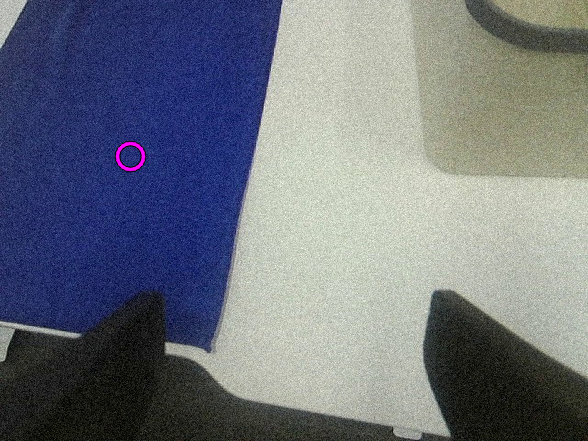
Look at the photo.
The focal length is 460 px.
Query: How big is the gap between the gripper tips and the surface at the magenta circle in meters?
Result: Around 0.423 metres, I'd say.
